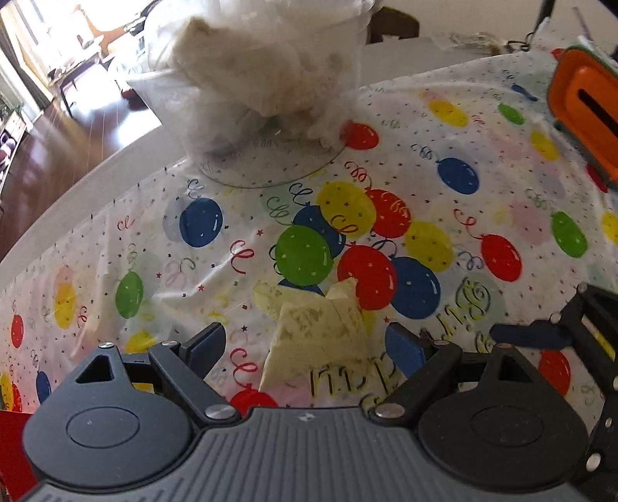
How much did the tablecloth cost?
I can't tell the tablecloth's price from a photo.
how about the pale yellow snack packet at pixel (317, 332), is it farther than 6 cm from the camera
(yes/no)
yes
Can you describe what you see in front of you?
My dark gripper is over a table with a balloon-print cover, where a small pale yellow packet lies in front of a clear plastic container holding something whitish.
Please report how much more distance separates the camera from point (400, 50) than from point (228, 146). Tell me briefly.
That's about 10.5 cm.
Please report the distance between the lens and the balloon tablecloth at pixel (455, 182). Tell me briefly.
The balloon tablecloth at pixel (455, 182) sits about 24.0 cm away.
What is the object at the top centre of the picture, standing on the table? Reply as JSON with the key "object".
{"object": "clear plastic container"}
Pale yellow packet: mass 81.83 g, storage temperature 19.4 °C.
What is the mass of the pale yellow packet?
81.83 g
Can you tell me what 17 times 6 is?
It's 102.
